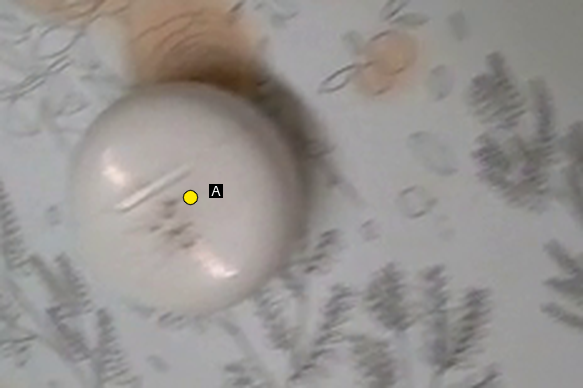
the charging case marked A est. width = 4.9 cm
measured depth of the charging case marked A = 19.8 cm
